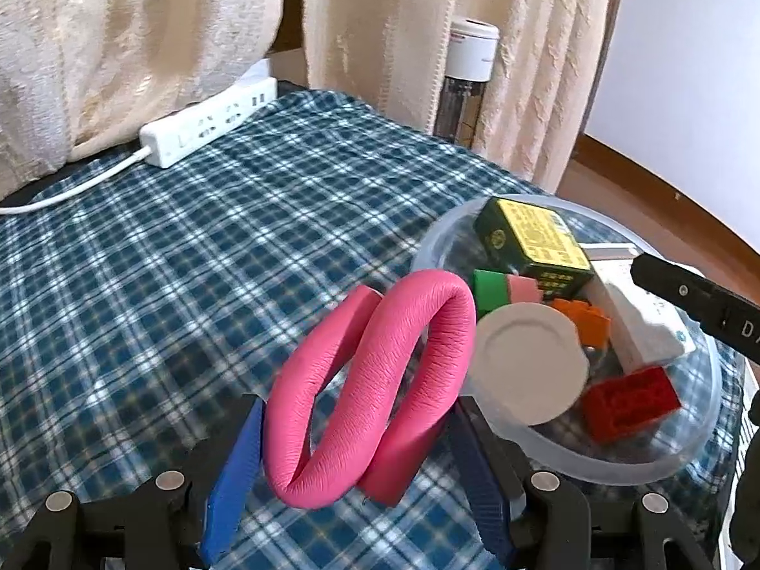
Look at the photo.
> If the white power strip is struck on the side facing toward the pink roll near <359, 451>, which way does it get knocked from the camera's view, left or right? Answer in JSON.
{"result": "left"}
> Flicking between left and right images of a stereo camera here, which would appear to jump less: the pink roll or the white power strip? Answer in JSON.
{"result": "the white power strip"}
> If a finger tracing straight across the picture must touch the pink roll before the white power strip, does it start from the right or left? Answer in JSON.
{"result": "right"}
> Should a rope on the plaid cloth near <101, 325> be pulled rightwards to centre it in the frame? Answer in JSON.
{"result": "yes"}
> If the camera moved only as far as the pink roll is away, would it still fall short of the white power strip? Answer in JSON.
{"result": "yes"}
